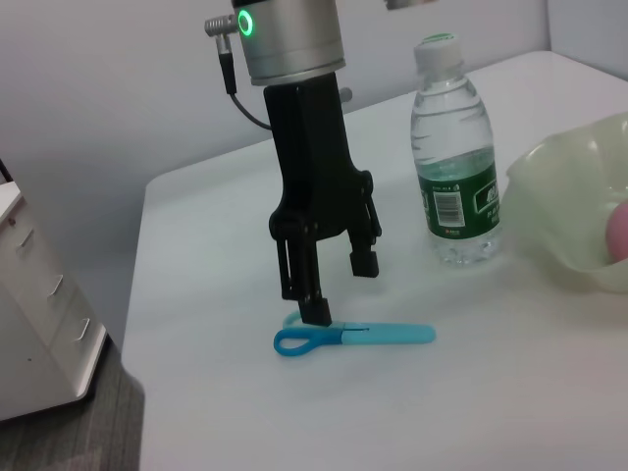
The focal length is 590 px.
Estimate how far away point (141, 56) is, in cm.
76.2
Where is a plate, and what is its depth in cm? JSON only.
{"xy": [574, 212], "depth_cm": 49.2}
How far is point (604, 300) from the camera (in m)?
0.416
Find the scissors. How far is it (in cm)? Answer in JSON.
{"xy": [352, 338], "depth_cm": 44.1}
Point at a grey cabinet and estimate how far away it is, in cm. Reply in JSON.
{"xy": [38, 315], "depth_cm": 152.6}
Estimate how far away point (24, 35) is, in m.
0.714
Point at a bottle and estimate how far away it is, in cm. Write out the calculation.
Position in the image: (452, 177)
Endpoints: (433, 36), (473, 263)
Span in pixels = √((473 − 433)² + (263 − 36)²) = 230 px
Real span ≈ 18.0 cm
Distance from the camera = focal length × real span ÷ span in pixels = 590 × 18.0 ÷ 230 = 46.2 cm
